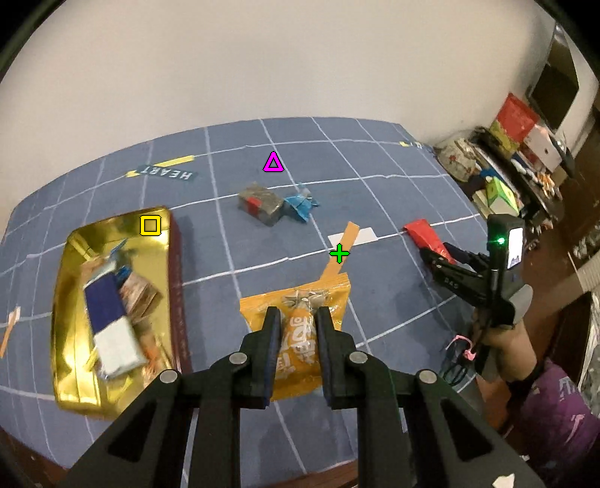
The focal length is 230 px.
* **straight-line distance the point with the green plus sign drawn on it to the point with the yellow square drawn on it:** 10 inches
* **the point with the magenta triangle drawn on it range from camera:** 15 inches
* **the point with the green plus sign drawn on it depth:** 12 inches
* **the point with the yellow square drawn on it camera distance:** 10 inches
